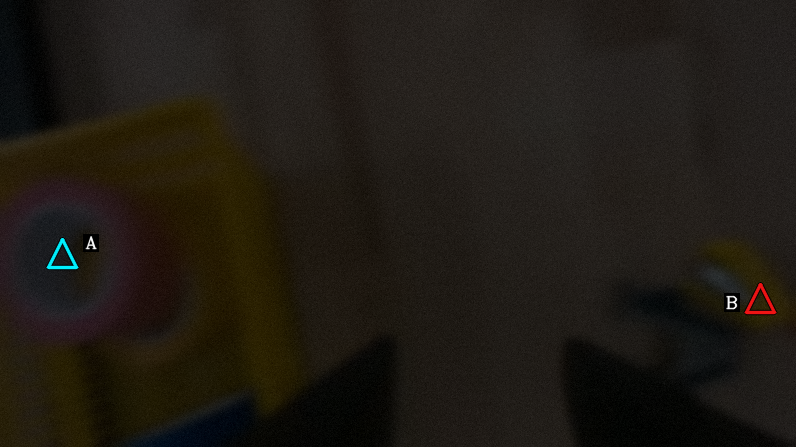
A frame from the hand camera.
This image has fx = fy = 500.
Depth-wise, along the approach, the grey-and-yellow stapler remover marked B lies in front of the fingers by 0.075 m.
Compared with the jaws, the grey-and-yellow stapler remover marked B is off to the right.
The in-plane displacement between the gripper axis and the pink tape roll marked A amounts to 0.148 m left and 0.004 m up.
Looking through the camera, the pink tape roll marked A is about 0.178 m away.
